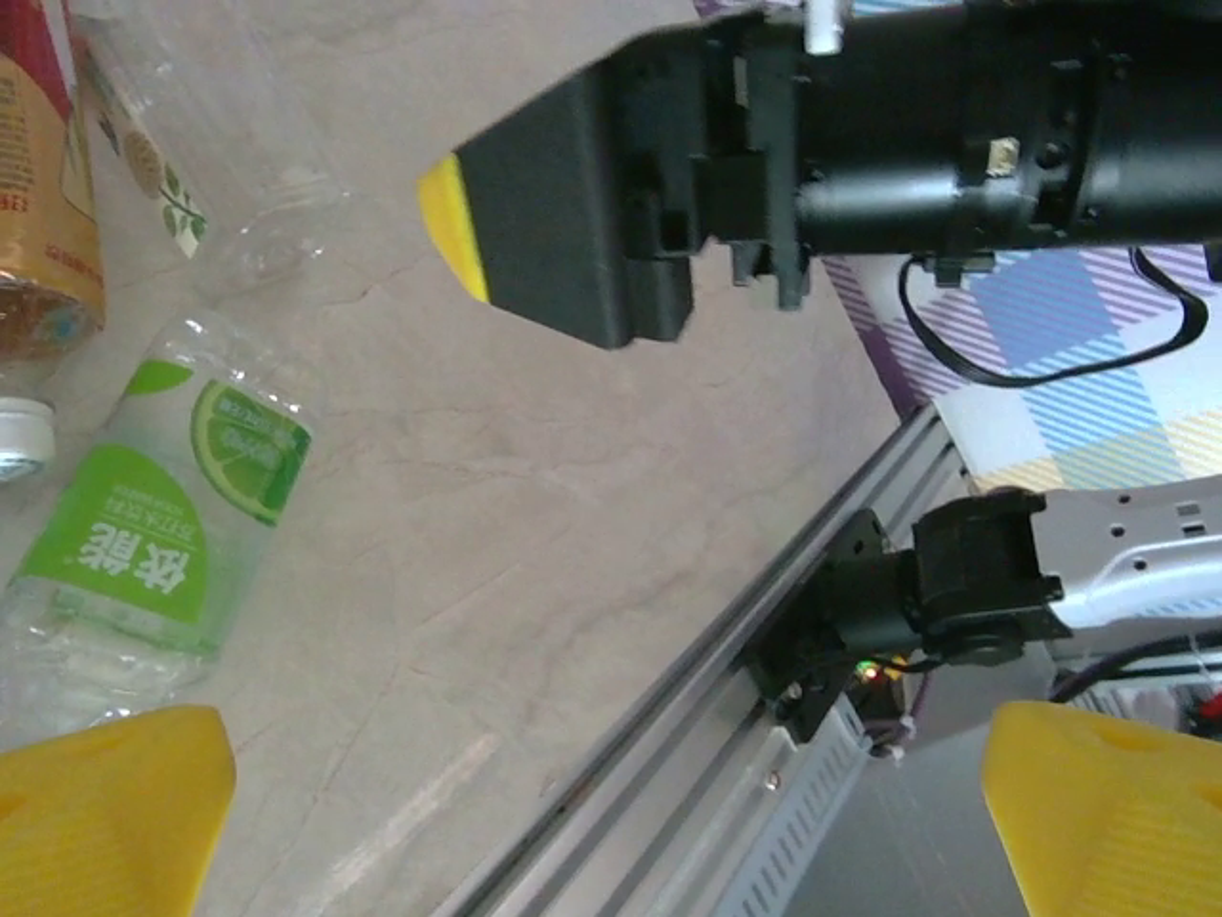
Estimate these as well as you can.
- Give the 3D coordinates of the green lime label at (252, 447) relative to the camera origin, in meters, with the axis convention x right, y down, z forward.
= (-0.108, -0.004, 0.233)
- where is the bottle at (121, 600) relative to the camera? answer as x, y, z in meters, using x right, y down, z forward.
= (-0.128, 0.038, 0.199)
